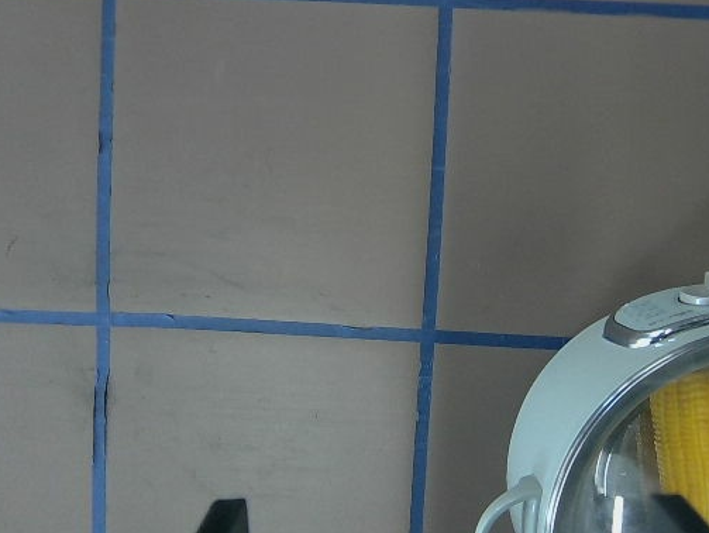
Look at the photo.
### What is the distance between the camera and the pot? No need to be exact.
I'd estimate 364mm.

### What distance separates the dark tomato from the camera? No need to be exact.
I don't see a dark tomato.

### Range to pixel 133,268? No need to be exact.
Around 483mm.

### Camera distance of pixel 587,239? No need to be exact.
Close to 456mm.

